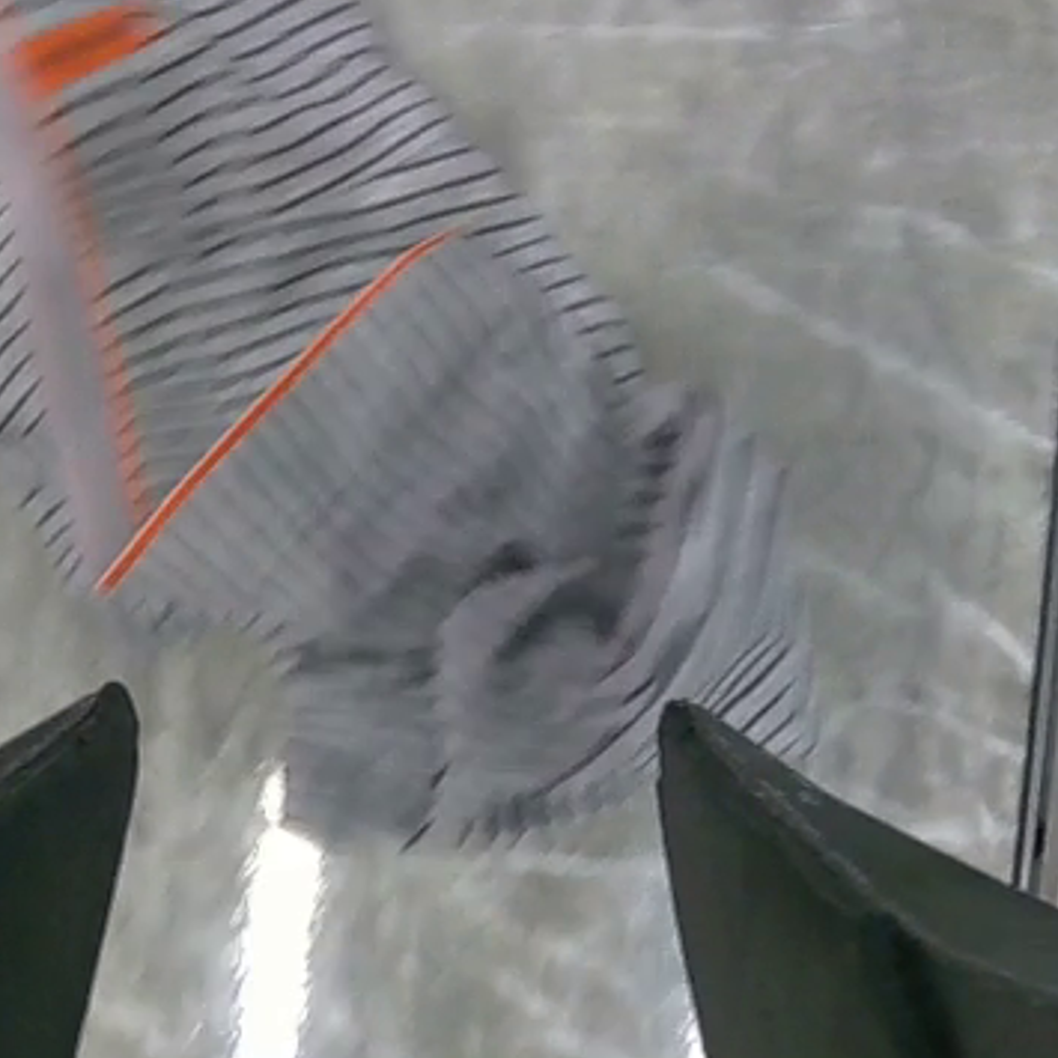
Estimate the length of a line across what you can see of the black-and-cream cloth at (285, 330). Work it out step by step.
Physical size ≈ 14.5 cm
Edge pixels: (48, 541), (483, 156)
Apparent size = √((483 - 48)² + (541 - 156)²) = 581 px
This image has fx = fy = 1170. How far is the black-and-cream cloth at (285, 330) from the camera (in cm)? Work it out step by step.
Depth = focal length × physical size / apparent size = 1170 × 14.5 / 581 = 29.2 cm
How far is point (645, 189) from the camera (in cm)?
28.8
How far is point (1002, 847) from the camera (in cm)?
27.8
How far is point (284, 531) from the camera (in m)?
0.271
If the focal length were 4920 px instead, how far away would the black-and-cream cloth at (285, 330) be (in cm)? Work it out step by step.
Depth = focal length × physical size / apparent size = 4920 × 14.5 / 581 = 122.8 cm
